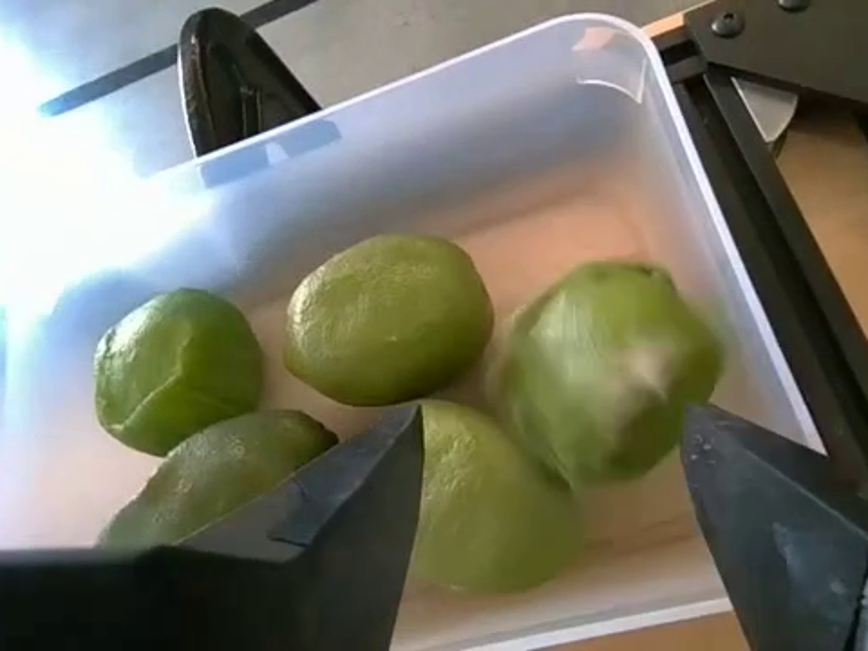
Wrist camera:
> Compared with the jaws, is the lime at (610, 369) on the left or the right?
right
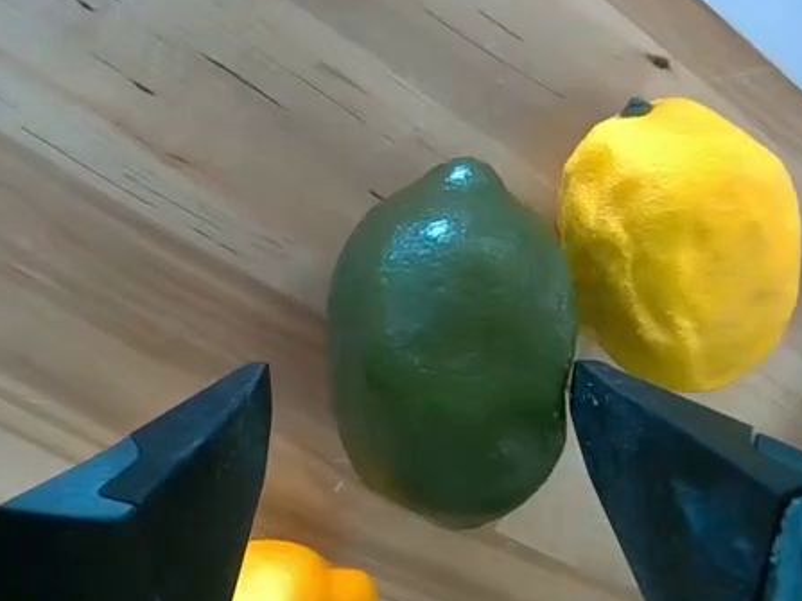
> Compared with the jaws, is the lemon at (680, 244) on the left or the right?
right
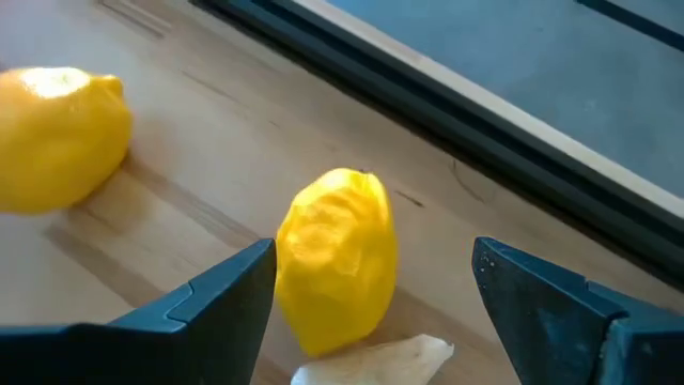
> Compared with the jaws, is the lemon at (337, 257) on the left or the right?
left
